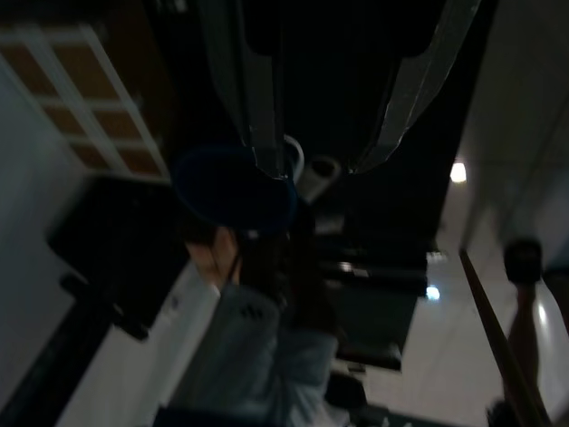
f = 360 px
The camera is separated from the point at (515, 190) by 38.9 inches.
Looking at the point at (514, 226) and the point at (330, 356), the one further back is the point at (514, 226).
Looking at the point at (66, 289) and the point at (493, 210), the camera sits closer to the point at (66, 289).
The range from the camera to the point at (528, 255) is 42.4 inches.
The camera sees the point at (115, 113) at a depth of 30.5 inches.
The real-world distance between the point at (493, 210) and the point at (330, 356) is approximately 25.4 inches.
